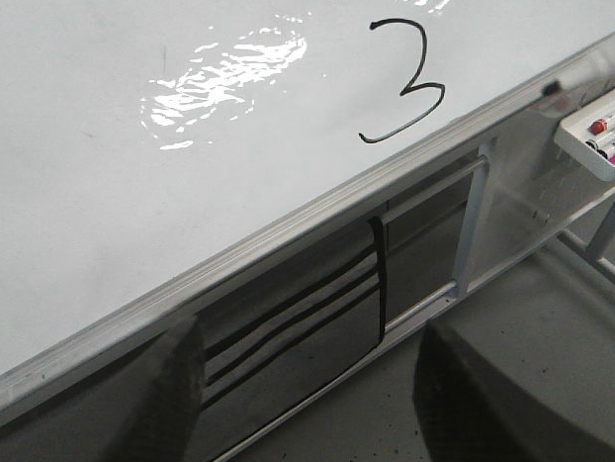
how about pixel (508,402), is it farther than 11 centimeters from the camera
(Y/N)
N

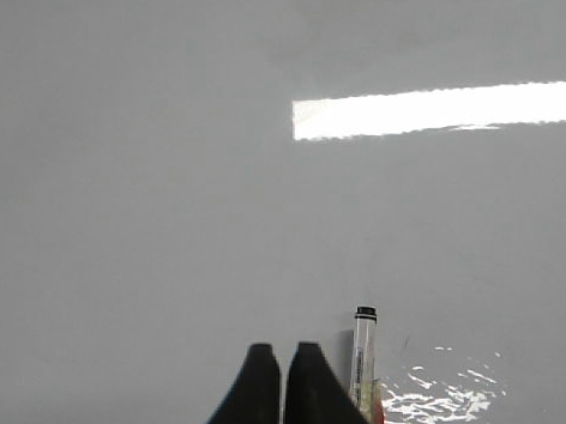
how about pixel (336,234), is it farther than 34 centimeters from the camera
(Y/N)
Y

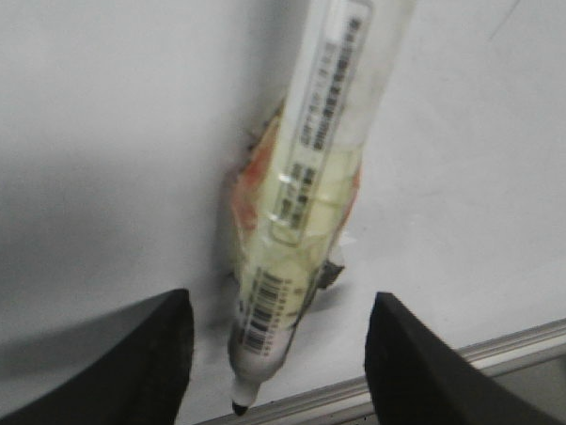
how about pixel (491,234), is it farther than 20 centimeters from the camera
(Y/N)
N

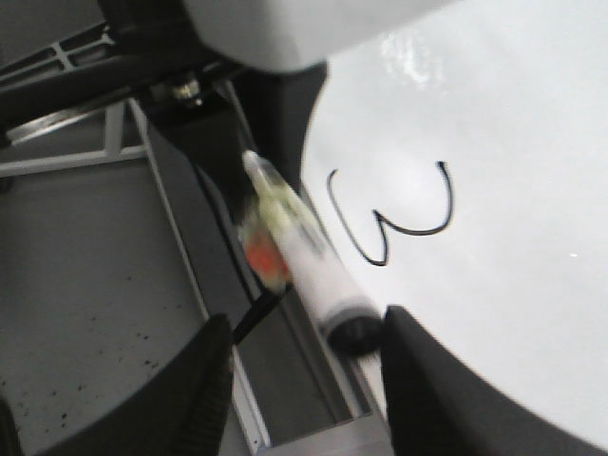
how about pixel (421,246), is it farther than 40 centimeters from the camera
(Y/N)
N

